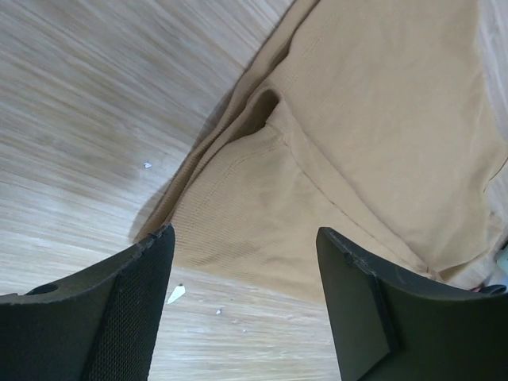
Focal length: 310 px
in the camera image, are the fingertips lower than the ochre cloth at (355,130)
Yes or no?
yes
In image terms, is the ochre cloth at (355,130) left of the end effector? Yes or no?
no
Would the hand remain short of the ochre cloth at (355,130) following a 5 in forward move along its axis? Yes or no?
no
